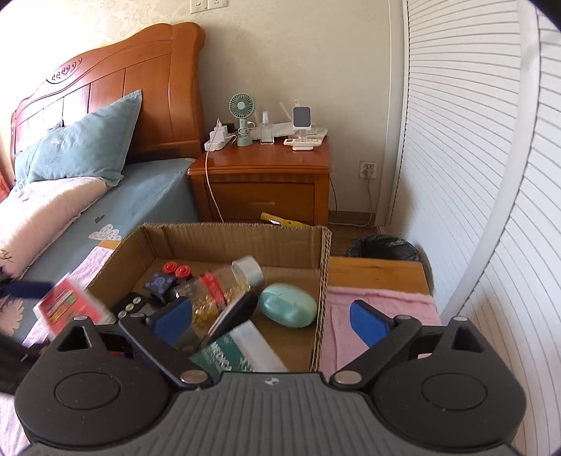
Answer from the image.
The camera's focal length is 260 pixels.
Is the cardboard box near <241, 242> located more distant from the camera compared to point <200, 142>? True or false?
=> false
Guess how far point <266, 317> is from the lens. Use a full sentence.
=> Seen from the camera, point <266, 317> lies at a depth of 0.259 metres.
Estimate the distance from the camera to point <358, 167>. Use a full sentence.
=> The distance between the lens and point <358, 167> is 1.142 metres.
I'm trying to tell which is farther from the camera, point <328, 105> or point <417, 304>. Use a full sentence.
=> Of point <328, 105> and point <417, 304>, the camera is farther from point <328, 105>.
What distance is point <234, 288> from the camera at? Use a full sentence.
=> The photo places point <234, 288> at a depth of 0.250 metres.
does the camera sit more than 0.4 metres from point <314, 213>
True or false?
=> true
